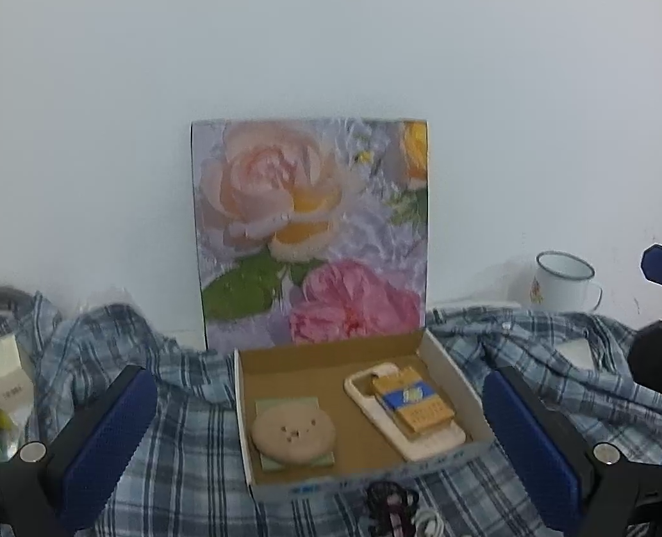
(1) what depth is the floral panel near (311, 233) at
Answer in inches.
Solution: About 19.3in.
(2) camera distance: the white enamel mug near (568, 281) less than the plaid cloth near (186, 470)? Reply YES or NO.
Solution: NO.
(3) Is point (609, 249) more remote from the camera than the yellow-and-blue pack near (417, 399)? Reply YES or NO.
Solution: YES.
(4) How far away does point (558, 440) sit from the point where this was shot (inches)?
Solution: I'd say 2.8in.
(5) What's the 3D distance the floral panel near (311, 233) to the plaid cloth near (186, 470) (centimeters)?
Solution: It comes to 31.2cm.
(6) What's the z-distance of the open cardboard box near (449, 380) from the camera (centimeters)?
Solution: About 43.6cm.
